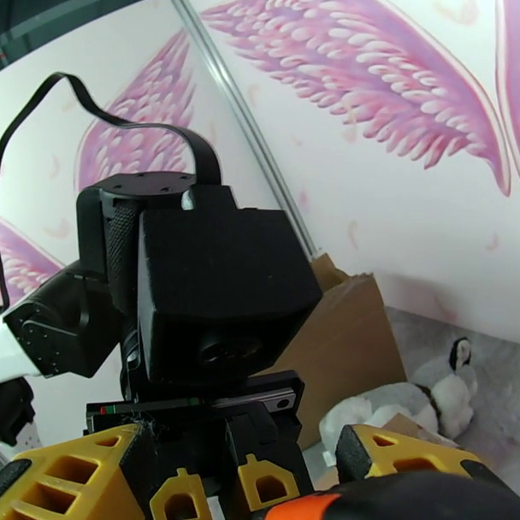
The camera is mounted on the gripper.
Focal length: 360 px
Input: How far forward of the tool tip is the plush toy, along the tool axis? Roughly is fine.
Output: 21cm
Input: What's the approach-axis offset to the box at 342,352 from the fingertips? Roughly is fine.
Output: 32cm
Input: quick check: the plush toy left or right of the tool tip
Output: right
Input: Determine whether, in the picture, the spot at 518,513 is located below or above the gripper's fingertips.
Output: below
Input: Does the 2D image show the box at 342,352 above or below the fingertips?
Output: above
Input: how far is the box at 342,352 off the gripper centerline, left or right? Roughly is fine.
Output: 14cm right
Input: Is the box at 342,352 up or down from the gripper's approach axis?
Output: down
